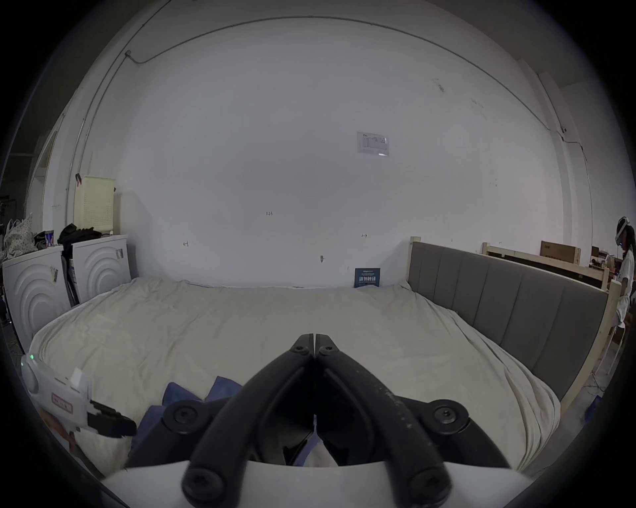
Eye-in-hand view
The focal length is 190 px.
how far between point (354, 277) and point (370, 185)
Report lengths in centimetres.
61.6cm.

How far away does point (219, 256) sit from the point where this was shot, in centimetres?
115.3cm.

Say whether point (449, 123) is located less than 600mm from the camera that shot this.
No.

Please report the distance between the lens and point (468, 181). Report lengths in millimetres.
1138mm.

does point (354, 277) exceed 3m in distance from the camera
No.

